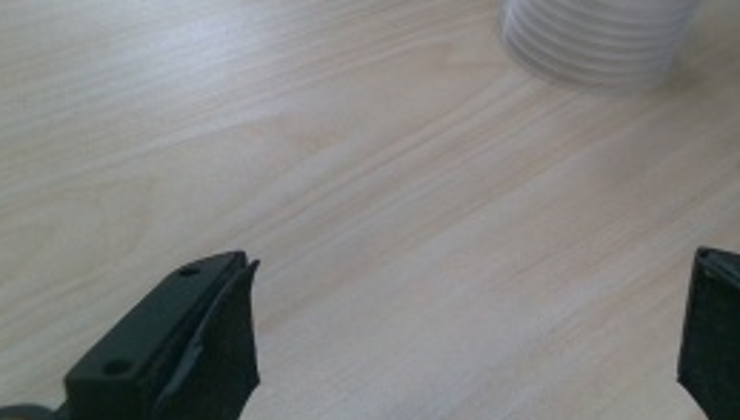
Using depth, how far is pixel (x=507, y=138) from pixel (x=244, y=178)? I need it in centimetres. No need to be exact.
9 centimetres

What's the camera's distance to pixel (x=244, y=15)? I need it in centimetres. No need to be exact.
24 centimetres

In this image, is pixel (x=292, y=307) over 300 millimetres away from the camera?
no

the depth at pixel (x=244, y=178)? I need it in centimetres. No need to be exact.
19 centimetres

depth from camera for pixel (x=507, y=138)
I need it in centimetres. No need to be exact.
21 centimetres

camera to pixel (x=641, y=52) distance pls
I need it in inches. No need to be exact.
9 inches

